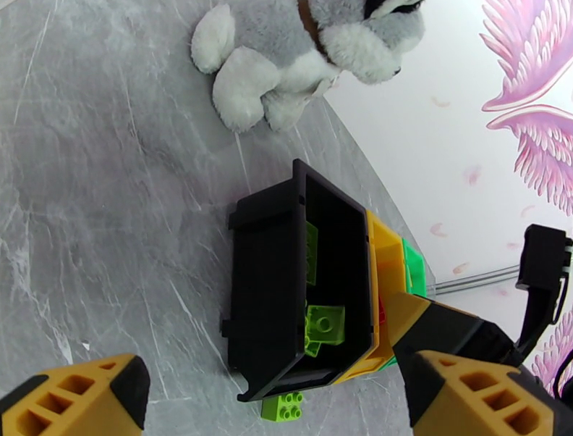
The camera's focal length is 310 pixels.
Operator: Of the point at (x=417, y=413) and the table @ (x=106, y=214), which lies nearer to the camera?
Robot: The point at (x=417, y=413).
